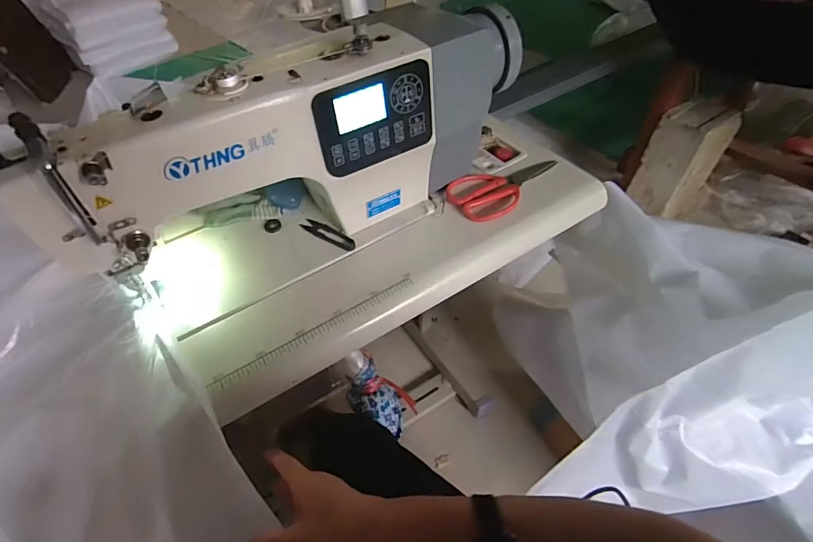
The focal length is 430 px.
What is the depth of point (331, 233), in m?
0.609
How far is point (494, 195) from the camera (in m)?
0.634
